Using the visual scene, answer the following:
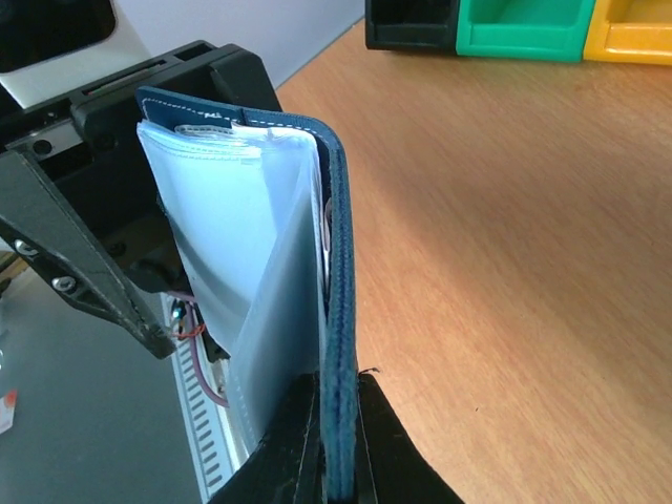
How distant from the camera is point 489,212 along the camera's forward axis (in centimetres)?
37.0

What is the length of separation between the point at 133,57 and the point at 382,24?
38.9cm

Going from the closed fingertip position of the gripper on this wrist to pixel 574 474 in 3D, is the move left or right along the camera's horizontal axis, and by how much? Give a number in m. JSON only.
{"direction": "right", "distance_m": 0.159}

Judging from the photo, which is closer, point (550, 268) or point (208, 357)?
point (550, 268)

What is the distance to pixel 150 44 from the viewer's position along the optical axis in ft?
1.84

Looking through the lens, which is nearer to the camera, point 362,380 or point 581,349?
point 362,380

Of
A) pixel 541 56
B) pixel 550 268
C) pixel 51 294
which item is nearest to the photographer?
pixel 550 268

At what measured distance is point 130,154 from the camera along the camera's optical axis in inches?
5.95

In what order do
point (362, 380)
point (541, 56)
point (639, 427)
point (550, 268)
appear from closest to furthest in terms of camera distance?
1. point (362, 380)
2. point (639, 427)
3. point (550, 268)
4. point (541, 56)

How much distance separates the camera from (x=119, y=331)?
0.54 meters

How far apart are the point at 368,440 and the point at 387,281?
33.1 cm

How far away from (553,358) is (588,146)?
18.6 centimetres

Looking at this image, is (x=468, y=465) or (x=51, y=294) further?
(x=51, y=294)

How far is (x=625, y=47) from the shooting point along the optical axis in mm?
335

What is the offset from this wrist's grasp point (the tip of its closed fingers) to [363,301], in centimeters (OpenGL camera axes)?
(2.9, -1.6, -29.7)

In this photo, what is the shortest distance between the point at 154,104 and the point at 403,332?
0.29 meters

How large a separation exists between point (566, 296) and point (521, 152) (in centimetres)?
14.2

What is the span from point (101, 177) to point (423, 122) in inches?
14.48

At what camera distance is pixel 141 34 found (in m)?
0.55

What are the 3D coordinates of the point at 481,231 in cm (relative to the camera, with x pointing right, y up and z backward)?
(13.2, 1.6, -36.7)

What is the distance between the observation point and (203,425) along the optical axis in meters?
0.42

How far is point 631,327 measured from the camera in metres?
0.29

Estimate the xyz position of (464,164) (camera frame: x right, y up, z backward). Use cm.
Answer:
(12.9, 8.3, -40.3)

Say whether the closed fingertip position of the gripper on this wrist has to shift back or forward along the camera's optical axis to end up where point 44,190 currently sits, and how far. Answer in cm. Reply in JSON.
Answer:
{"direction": "forward", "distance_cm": 2.7}

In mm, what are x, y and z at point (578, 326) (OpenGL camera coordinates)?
(181, -57, -302)

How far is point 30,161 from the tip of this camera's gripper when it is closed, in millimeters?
115

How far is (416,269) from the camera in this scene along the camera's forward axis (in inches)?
15.05
